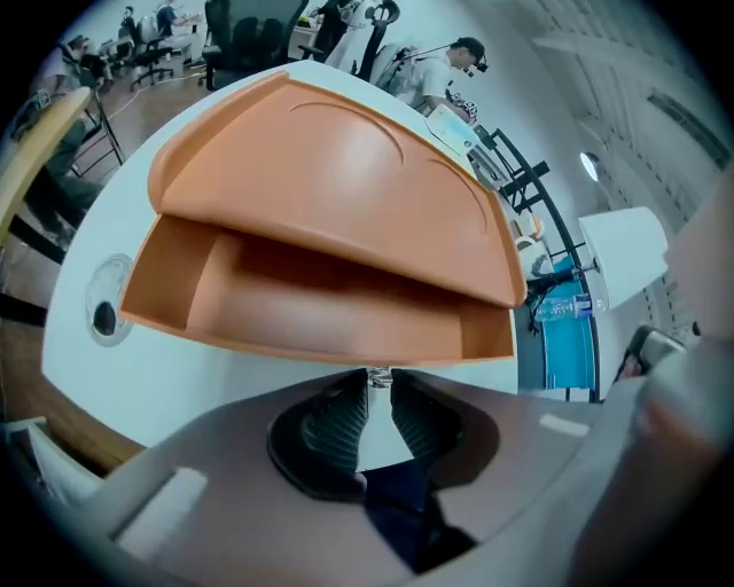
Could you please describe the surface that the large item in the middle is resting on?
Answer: It is resting on a white tabletop.
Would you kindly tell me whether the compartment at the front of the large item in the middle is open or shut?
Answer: It is open.
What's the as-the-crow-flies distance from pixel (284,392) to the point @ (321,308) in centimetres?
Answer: about 5.8 centimeters
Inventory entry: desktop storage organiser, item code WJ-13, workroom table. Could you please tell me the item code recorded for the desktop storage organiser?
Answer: The item code recorded for the desktop storage organiser is WJ-13.
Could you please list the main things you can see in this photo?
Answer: There is an orange-brown storage box, a white table, a black-fingered gripper, a white lamp-like shade, a clear plastic bottle, office chairs and some people in the background.
